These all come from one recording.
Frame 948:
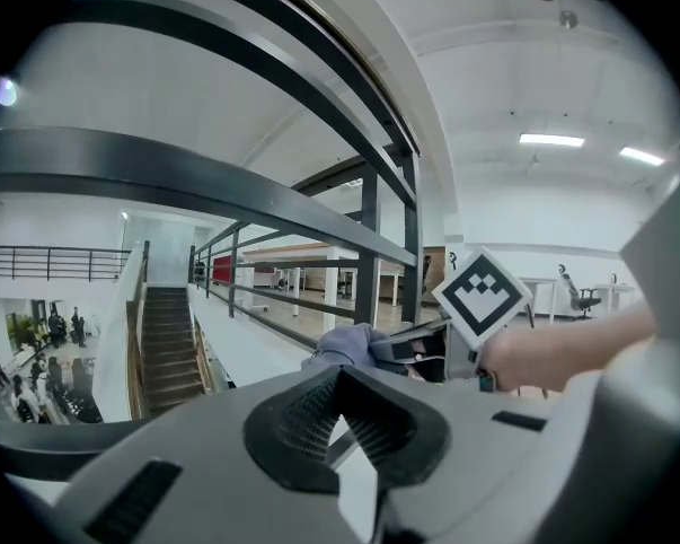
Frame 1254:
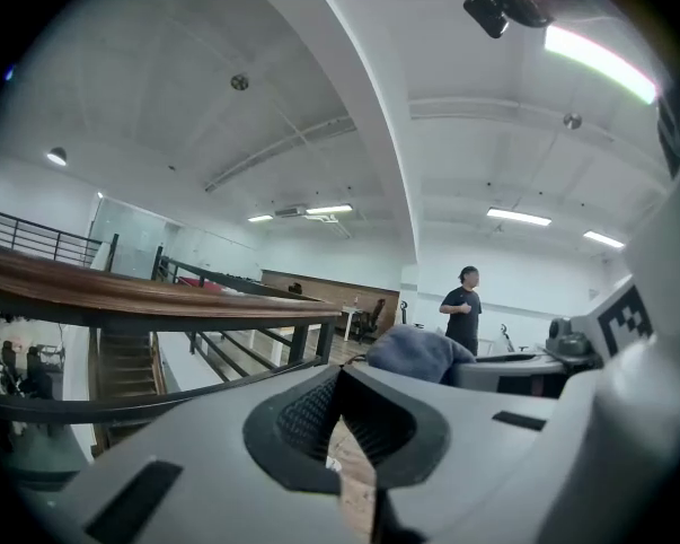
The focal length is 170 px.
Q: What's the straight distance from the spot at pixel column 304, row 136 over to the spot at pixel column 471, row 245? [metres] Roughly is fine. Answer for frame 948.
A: Roughly 4.4 metres.
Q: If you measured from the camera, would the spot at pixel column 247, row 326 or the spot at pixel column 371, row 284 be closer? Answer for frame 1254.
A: The spot at pixel column 247, row 326.
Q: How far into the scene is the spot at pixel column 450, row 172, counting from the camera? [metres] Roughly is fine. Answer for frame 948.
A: Roughly 2.1 metres.
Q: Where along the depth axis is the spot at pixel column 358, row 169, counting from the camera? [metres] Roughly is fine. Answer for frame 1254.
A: Roughly 3.1 metres.
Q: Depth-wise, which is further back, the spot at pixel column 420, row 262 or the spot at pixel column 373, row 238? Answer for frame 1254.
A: The spot at pixel column 373, row 238.
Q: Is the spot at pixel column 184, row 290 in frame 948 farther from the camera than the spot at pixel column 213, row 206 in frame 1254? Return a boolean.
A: False
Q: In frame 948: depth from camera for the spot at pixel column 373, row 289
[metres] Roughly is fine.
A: Roughly 0.5 metres.
